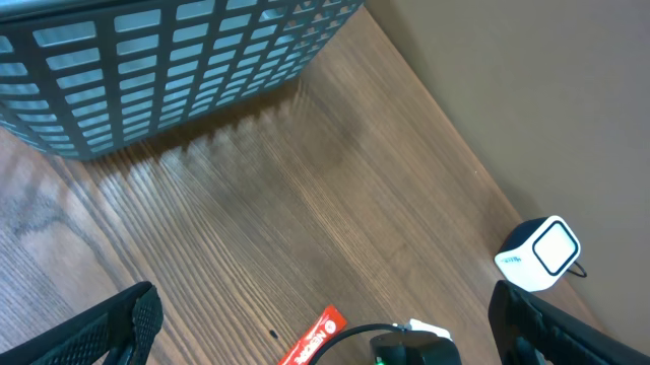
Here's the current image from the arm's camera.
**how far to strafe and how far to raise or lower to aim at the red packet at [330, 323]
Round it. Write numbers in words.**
one centimetre to the right, twenty-seven centimetres down

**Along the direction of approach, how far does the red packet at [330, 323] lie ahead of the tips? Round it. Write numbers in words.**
twenty-three centimetres

